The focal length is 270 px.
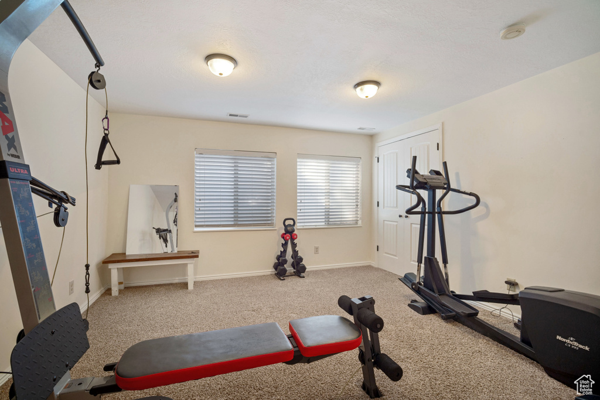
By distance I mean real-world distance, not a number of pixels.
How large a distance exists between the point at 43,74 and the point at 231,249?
2.86 meters

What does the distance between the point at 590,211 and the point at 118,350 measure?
3.94 metres

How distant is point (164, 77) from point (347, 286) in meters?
3.29

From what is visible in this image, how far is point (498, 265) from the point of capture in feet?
9.33

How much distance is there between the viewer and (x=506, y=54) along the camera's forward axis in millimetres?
2191

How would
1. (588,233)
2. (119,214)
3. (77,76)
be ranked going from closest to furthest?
(588,233) → (77,76) → (119,214)

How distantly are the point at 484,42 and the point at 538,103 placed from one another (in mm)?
1042

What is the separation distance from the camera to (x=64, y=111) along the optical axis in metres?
2.51

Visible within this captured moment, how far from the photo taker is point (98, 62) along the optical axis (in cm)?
147

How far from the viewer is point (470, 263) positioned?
3.13 meters

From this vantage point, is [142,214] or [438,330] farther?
[142,214]

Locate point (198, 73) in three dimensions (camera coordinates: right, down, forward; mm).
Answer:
(-969, -1207, 2559)

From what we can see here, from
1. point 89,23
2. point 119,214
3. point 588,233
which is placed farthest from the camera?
point 119,214

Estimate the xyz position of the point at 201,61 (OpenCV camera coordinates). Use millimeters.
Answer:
(-862, -1208, 2344)

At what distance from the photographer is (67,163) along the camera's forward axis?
2.58 m

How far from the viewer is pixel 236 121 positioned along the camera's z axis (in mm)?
4141

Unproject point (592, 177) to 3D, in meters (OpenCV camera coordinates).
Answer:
(2.38, -0.18, 2.18)

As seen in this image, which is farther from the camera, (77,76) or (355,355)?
(77,76)

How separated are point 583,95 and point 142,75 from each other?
3.93 metres

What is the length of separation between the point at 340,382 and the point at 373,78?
2.62 metres

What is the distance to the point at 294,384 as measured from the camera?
1738mm

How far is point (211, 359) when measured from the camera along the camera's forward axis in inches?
49.0

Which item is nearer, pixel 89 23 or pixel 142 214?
pixel 89 23
